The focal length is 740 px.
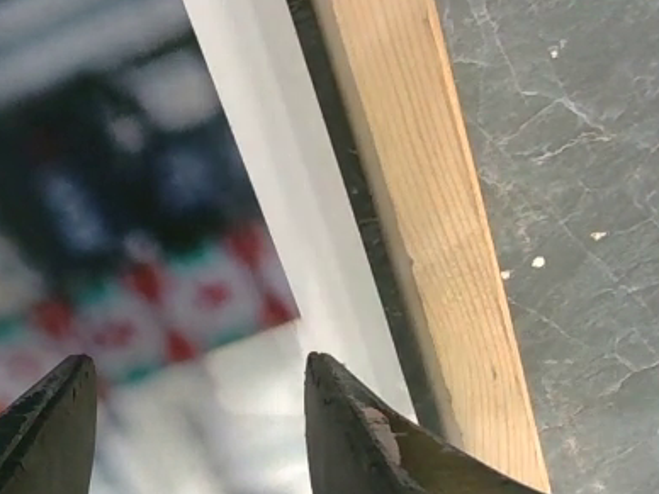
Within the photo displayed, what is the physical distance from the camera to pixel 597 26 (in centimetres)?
15.2

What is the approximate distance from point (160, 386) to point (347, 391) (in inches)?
2.13

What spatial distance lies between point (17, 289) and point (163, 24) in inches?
2.34

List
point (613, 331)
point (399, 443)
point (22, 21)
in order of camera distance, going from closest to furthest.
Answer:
1. point (399, 443)
2. point (22, 21)
3. point (613, 331)

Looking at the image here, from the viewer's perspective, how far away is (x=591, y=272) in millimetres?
173

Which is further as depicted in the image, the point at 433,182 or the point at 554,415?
the point at 554,415

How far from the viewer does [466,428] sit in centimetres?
15.7

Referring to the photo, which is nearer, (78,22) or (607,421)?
(78,22)

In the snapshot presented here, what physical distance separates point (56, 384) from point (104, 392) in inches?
1.56

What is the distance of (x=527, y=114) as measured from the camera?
0.156 meters

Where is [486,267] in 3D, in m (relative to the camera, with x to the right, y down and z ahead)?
(0.028, 0.004, 0.144)

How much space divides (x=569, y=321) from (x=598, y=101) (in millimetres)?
50

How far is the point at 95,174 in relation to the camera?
135 millimetres

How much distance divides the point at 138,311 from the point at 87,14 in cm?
5.9

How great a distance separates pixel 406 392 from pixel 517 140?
6.0 centimetres

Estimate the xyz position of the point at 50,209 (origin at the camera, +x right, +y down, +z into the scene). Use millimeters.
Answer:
(-54, -7, 135)

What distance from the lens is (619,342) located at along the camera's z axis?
183 mm

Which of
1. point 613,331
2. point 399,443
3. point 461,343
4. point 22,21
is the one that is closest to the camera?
point 399,443

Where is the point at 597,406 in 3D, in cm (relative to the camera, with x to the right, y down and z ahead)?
(6.3, 3.9, 18.9)

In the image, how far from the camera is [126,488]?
0.539 feet

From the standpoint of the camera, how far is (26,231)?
0.136 m

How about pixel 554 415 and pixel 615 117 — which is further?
pixel 554 415

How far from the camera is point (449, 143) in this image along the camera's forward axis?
133 mm
